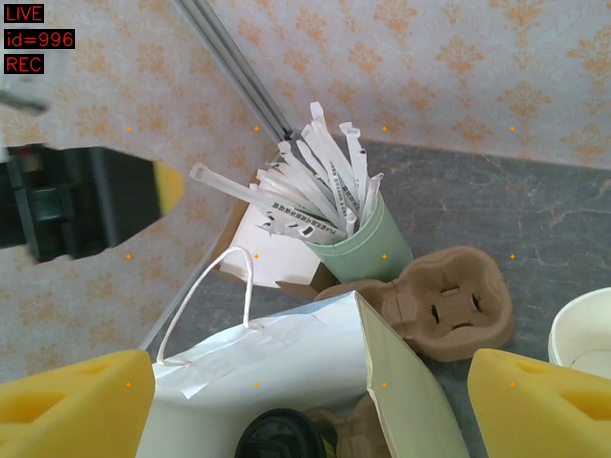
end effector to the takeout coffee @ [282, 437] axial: 149 mm
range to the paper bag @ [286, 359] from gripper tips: 223 mm
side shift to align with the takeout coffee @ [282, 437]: 25 mm left
